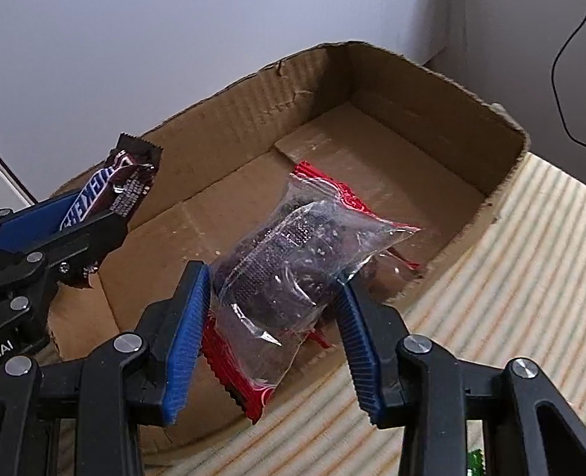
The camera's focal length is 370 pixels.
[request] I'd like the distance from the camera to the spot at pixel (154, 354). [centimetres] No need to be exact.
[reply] Close to 8 centimetres.
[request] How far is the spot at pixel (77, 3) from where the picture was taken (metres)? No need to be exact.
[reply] Its depth is about 0.17 metres.
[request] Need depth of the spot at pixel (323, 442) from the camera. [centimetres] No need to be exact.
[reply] Somewhere near 16 centimetres.
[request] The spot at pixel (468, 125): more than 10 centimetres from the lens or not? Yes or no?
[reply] yes
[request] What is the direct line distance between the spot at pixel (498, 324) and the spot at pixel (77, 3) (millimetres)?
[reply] About 319 millimetres.
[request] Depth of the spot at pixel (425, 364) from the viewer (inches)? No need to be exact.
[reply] Somewhere near 3 inches.
